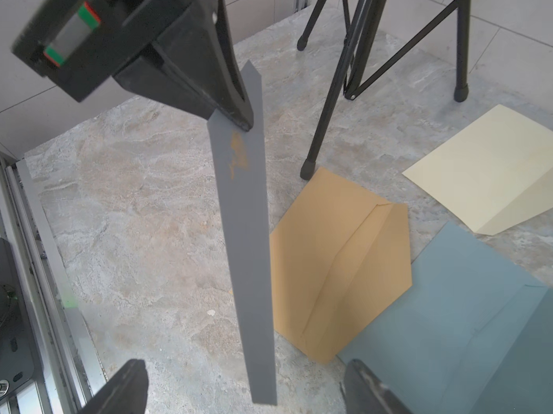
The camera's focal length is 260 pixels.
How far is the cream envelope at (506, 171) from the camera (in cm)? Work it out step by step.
True span ≈ 15.2 cm
Edges: (472, 122), (537, 214)
Apparent span = √((537 - 472)² + (214 - 122)²) = 113 px
Distance from the camera = focal length · true span / apparent span = 260 · 15.2 / 113 = 35.0 cm
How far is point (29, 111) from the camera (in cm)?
48.1
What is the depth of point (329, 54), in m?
0.528
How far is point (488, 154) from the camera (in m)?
0.379
